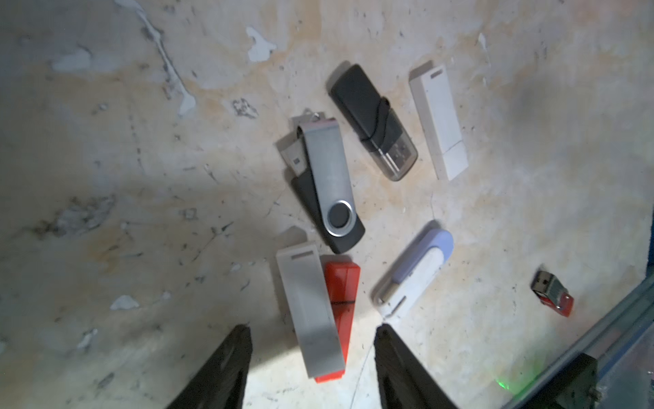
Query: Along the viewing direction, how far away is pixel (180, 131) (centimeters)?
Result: approx. 8.5 cm
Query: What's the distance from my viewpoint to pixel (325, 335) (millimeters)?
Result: approx. 102 mm
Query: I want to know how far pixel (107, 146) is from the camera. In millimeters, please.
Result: approx. 77 mm
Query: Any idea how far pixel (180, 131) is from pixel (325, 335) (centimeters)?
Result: approx. 9.8 cm
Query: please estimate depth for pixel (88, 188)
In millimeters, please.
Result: approx. 76 mm
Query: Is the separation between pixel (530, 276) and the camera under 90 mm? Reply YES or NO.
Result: NO
